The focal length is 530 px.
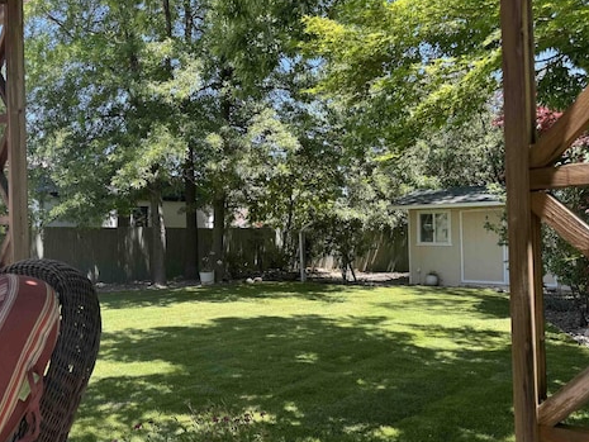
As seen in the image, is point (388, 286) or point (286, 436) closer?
point (286, 436)

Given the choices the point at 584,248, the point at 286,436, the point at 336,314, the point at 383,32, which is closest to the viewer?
the point at 584,248

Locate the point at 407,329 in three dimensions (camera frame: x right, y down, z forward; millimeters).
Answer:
(1632, 1588, 7803)

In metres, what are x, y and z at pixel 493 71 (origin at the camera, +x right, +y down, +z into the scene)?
(1.91, -1.44, 5.26)

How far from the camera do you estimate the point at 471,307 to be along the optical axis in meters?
10.1

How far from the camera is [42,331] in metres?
1.55

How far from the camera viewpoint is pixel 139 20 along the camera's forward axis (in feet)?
15.8

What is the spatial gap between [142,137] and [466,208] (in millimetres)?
8281

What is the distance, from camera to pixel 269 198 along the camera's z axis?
14.1 metres

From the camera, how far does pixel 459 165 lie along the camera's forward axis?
19.9 m

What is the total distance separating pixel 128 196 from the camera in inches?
509

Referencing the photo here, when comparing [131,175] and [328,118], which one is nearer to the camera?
[131,175]

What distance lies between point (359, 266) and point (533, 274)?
54.6 ft

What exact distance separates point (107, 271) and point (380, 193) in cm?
796

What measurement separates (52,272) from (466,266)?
43.9ft

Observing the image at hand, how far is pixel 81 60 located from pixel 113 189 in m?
2.90

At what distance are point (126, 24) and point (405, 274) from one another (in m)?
11.1

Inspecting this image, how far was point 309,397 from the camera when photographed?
15.3 ft

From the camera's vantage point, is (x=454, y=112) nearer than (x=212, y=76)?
Yes

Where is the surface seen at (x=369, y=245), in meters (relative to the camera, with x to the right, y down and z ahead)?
(2.24, 0.73, 16.19)

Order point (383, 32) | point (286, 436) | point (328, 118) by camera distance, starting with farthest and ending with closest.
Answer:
1. point (328, 118)
2. point (383, 32)
3. point (286, 436)

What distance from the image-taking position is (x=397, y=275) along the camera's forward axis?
17194 millimetres

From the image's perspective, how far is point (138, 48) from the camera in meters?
11.6
